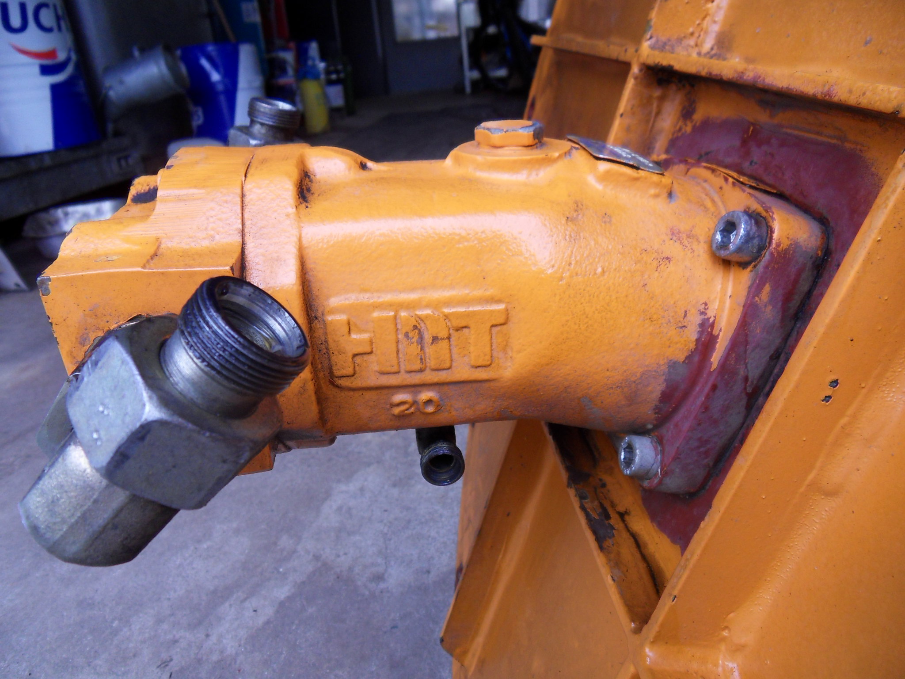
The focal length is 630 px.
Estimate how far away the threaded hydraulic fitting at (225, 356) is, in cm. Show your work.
Opposite edges: (182, 395), (277, 301)
Real size ≈ 3.9 cm
Size in pixels = sqrt((277 - 182)^2 + (395 - 301)^2) = 134 px
Depth = focal length * real size / size in pixels = 630 * 3.9 / 134 = 18.3 cm
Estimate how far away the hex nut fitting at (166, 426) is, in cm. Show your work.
Opposite edges: (87, 358), (233, 478)
Real size ≈ 5.7 cm
Size in pixels = sqrt((233 - 87)^2 + (478 - 358)^2) = 189 px
Depth = focal length * real size / size in pixels = 630 * 5.7 / 189 = 19.0 cm
